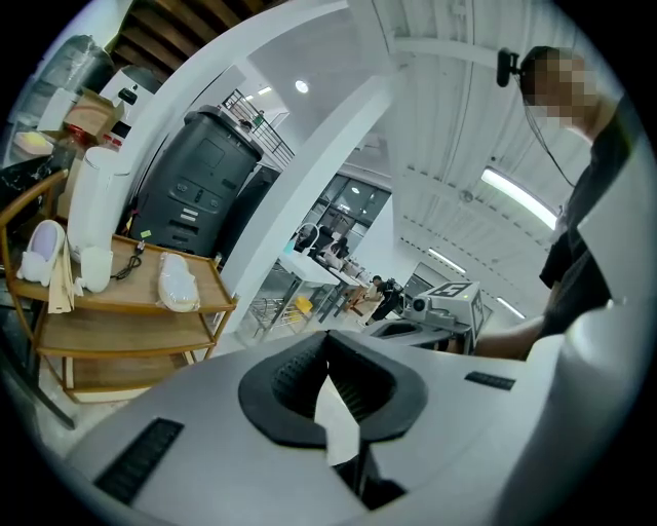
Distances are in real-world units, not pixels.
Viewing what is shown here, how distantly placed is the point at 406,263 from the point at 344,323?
3.669 meters

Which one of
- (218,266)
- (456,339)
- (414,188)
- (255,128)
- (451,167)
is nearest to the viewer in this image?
(456,339)

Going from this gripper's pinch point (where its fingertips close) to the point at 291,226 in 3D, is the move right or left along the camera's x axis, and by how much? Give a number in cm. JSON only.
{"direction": "left", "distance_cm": 25.4}

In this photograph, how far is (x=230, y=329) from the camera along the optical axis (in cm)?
106.5

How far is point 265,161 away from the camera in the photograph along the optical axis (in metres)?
5.010

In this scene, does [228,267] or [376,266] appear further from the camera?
[376,266]

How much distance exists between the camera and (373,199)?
6.140 meters

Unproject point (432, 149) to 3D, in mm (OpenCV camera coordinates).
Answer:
(1437, -1487, 1598)

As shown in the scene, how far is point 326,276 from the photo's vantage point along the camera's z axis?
1.485 metres

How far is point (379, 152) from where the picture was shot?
451.5 centimetres

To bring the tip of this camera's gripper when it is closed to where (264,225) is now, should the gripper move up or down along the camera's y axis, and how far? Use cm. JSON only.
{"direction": "up", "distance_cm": 26.6}

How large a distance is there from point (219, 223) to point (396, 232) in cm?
512.6

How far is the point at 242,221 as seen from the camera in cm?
123.7

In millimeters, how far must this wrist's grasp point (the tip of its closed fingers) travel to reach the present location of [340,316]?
3026

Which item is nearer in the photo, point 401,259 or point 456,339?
point 456,339

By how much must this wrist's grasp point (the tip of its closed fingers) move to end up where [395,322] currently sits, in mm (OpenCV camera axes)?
(86, 34, 83)

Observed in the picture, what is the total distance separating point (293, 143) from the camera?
16.236 ft

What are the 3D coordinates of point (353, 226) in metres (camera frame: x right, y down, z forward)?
(1.099, -1.331, 6.258)

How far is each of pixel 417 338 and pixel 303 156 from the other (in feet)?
3.791

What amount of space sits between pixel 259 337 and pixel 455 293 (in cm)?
147.2

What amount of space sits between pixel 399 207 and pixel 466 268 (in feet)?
9.893

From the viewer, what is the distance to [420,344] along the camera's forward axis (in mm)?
131

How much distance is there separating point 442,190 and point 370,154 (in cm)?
378.5

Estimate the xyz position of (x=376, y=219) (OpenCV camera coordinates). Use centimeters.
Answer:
(194.8, -156.0, 586.8)

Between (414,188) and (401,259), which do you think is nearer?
(414,188)

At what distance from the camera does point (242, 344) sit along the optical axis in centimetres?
105.1

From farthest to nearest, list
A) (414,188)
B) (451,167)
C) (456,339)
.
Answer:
(414,188) > (451,167) > (456,339)
